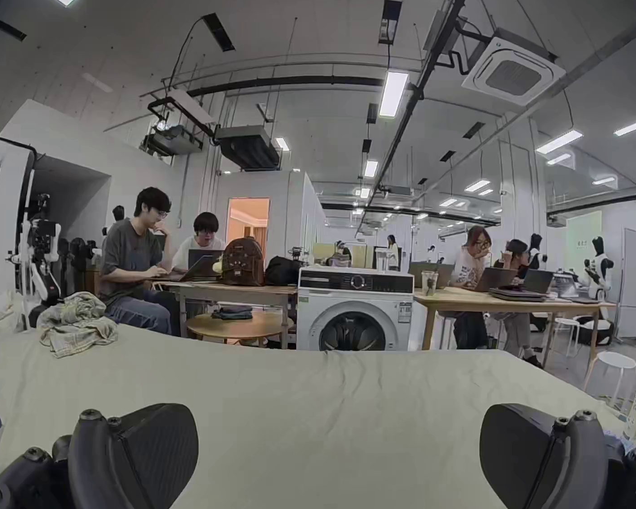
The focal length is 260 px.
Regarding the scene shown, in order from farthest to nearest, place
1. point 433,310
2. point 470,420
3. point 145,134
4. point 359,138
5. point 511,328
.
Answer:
point 359,138, point 145,134, point 511,328, point 433,310, point 470,420

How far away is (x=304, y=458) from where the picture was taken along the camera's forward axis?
1.055ft

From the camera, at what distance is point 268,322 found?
1.748 metres

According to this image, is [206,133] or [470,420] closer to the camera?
[470,420]

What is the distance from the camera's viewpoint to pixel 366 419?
43.6 centimetres

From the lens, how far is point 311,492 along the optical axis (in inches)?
9.75

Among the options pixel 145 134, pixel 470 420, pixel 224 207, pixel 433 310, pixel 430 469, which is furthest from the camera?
pixel 224 207

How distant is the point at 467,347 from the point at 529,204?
544.6cm

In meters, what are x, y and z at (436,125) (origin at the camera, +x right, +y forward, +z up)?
(3.333, 6.388, 3.843)

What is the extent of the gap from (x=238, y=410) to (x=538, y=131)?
8328 millimetres

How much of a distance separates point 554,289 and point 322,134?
7432 mm

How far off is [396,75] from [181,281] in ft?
11.363

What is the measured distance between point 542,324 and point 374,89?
6.098 meters

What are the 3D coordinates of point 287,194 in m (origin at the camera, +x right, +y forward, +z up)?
(-0.767, 6.307, 1.497)

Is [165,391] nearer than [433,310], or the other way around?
[165,391]

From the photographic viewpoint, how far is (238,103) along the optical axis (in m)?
5.863

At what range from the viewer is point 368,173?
6892mm

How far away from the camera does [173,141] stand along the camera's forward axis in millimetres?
4830

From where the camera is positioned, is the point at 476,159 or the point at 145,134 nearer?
the point at 145,134

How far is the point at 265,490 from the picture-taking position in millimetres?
246

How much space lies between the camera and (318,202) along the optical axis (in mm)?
8016

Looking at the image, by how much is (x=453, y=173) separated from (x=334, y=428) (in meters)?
9.061

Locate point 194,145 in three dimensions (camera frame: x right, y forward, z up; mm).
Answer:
(-2897, 5303, 2593)
